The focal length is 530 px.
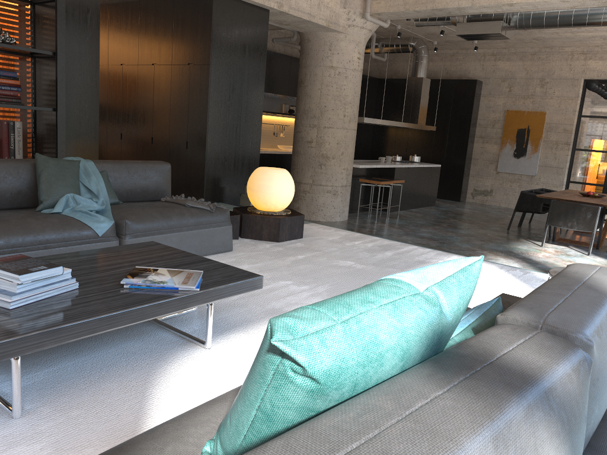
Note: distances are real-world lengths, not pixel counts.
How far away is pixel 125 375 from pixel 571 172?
12483 millimetres

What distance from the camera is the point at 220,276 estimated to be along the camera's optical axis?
2554 mm

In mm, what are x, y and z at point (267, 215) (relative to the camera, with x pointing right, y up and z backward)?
(-335, 106, -4831)

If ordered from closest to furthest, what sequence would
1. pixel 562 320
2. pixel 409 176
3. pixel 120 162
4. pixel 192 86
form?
pixel 562 320
pixel 120 162
pixel 192 86
pixel 409 176

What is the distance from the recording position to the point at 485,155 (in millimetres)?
13235

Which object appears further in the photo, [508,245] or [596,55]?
[596,55]

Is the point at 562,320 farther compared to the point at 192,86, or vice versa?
the point at 192,86

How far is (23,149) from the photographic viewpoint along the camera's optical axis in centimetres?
540

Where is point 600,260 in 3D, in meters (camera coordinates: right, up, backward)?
(4.27, -0.47, -7.57)

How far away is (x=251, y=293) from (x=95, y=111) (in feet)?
10.1

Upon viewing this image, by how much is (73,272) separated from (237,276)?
75cm

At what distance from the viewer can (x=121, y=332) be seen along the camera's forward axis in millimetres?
2547

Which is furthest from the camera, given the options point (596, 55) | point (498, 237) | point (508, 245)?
point (596, 55)

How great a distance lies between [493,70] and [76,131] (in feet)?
35.4

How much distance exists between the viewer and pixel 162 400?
1.96 m

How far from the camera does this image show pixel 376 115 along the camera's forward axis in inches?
574

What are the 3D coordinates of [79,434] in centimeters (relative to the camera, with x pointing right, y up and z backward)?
(-73, -68, -171)

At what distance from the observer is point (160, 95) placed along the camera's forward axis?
23.1ft

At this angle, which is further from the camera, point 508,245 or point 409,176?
point 409,176

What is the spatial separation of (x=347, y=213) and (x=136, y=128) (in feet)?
12.3

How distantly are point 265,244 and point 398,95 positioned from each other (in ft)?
34.5

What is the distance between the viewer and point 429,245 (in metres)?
7.59

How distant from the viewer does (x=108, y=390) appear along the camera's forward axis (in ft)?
6.57
